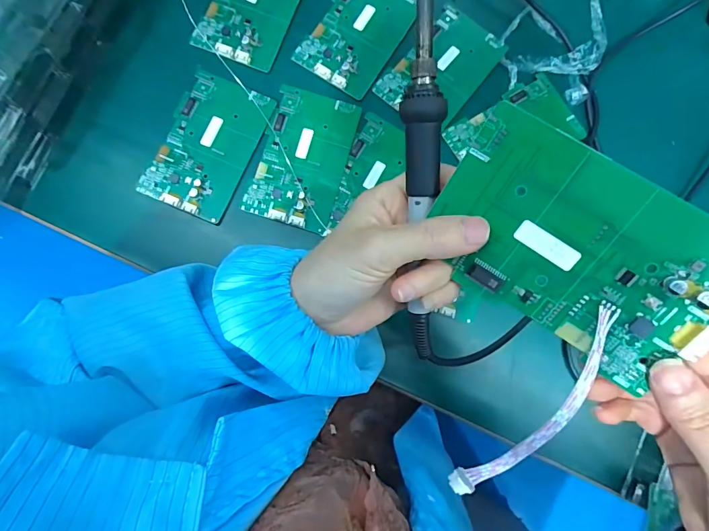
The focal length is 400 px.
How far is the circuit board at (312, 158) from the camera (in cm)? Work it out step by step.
Edge pixels: (320, 95), (282, 222)
True size: about 12.6 cm
Size in pixels = sqrt((320 - 282)^2 + (222 - 95)^2) = 133 px
Distance = focal length * true size / size in pixels = 400 * 12.6 / 133 = 37.9 cm
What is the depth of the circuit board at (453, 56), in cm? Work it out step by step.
Edge pixels: (470, 18), (394, 109)
True size: about 12.1 cm
Size in pixels = sqrt((470 - 394)^2 + (109 - 18)^2) = 119 px
Distance = focal length * true size / size in pixels = 400 * 12.1 / 119 = 40.7 cm
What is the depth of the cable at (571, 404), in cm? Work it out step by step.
Edge pixels: (619, 311), (456, 494)
True size: about 11.8 cm
Size in pixels = sqrt((619 - 456)^2 + (494 - 311)^2) = 245 px
Distance = focal length * true size / size in pixels = 400 * 11.8 / 245 = 19.3 cm
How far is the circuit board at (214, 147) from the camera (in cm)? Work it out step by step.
Edge pixels: (236, 83), (175, 208)
True size: about 12.8 cm
Size in pixels = sqrt((236 - 175)^2 + (208 - 83)^2) = 139 px
Distance = focal length * true size / size in pixels = 400 * 12.8 / 139 = 36.8 cm
